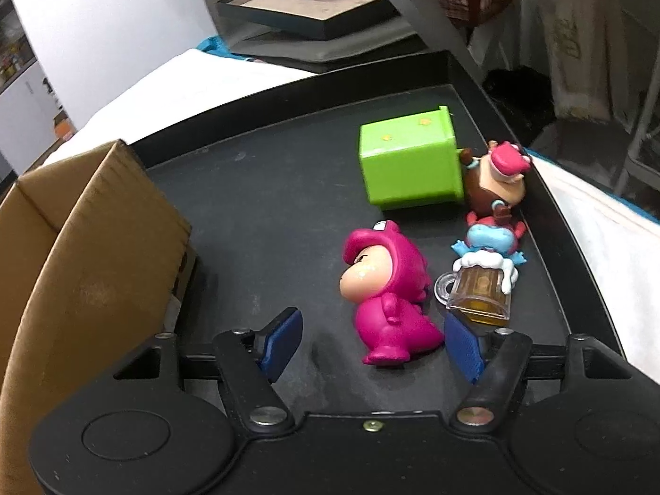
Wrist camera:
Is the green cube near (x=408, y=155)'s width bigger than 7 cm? no
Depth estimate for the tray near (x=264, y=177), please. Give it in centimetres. 25
